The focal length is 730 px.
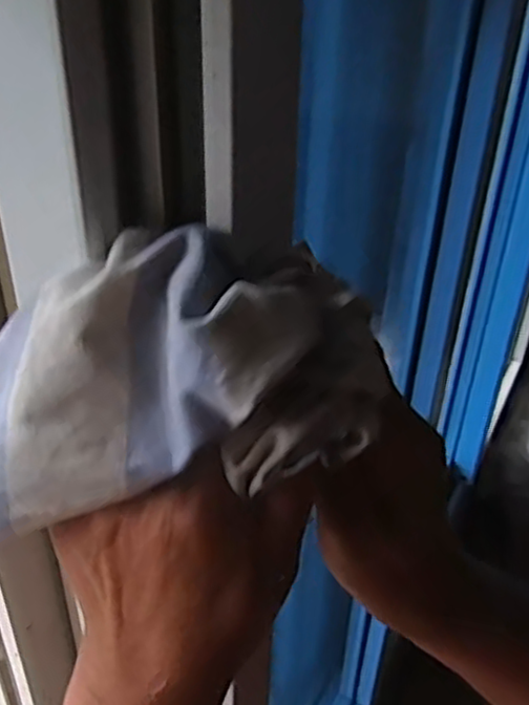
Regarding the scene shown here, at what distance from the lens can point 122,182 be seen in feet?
0.811

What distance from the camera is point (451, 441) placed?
135.0 cm

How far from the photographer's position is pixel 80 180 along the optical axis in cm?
23.1

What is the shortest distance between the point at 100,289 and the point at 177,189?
0.169 feet

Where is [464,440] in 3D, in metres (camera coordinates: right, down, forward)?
(0.344, 0.163, 1.363)

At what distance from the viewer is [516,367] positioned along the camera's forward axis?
65.77 inches

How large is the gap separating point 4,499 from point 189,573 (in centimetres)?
6.8

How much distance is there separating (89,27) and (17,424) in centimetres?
12.5

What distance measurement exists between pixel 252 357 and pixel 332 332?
38 millimetres

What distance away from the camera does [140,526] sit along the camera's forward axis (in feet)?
0.790

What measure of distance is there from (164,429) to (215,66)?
112 millimetres

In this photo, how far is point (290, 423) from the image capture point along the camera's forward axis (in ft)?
0.775

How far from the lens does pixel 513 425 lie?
1629mm

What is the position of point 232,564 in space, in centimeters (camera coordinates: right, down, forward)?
(-1.2, 7.3, 24.5)

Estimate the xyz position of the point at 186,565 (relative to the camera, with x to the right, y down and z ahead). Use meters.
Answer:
(-0.027, 0.073, 0.239)

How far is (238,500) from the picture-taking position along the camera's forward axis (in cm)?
24.5

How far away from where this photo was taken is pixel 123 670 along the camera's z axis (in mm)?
249
